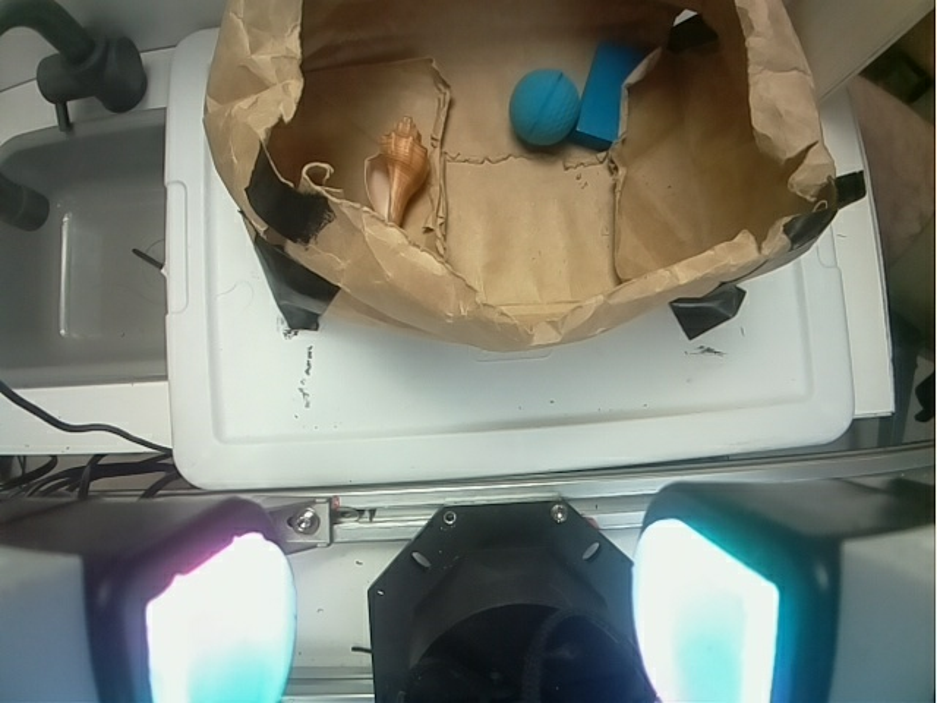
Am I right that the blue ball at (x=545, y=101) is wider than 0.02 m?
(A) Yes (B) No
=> A
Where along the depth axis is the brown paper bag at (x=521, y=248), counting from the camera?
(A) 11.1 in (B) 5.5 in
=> A
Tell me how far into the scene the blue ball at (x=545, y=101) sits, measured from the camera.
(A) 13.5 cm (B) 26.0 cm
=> B
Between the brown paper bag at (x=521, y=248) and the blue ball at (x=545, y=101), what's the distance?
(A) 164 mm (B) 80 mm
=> B
